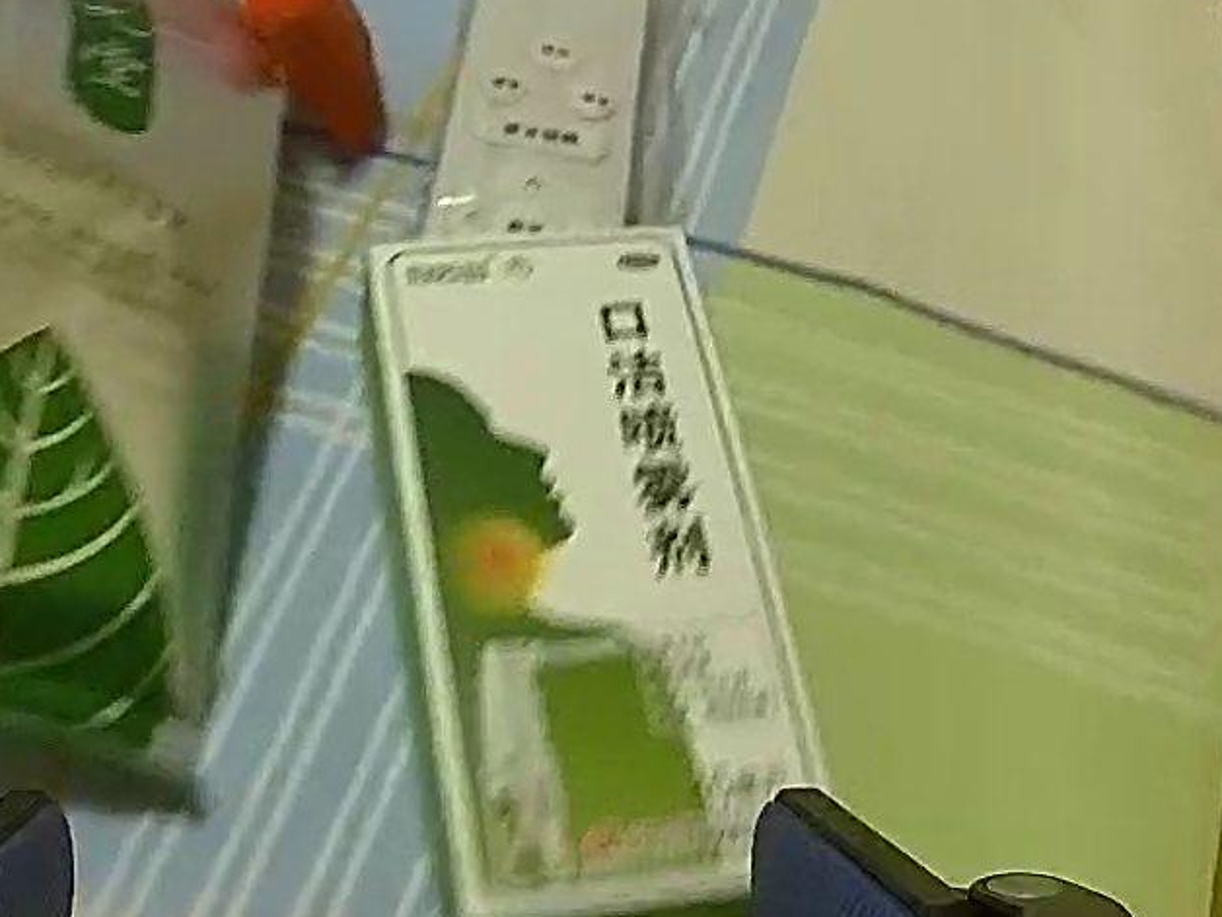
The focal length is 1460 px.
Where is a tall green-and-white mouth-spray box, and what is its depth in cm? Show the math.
Position in the image: (590, 588)
Endpoints: (408, 605), (770, 551)
Size in pixels = sqrt((770 - 408)**2 + (605 - 551)**2) = 366 px
True size ~ 5.5 cm
Distance = focal length * true size / size in pixels = 1460 * 5.5 / 366 = 21.9 cm
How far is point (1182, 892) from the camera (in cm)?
21.7
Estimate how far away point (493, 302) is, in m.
0.23
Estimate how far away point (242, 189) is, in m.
0.26
